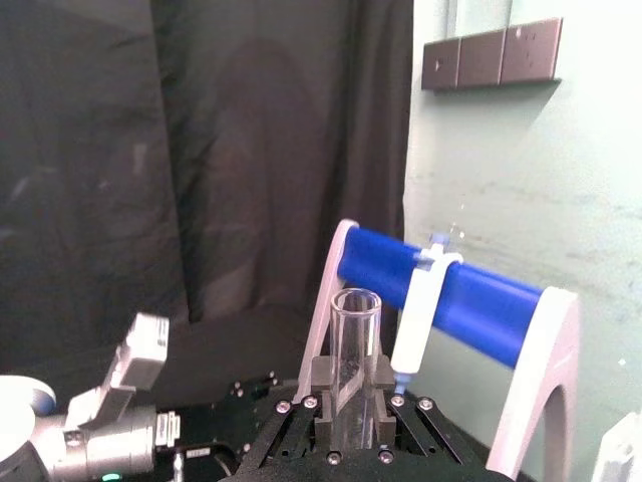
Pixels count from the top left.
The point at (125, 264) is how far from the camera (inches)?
27.7 in.
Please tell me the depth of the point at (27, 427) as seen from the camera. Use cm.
32.4 cm.
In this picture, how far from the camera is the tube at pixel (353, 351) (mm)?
138 mm.
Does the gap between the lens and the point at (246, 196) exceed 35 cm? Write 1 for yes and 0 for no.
1
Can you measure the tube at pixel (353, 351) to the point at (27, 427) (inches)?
13.2 in.
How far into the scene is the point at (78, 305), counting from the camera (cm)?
68.5 cm.
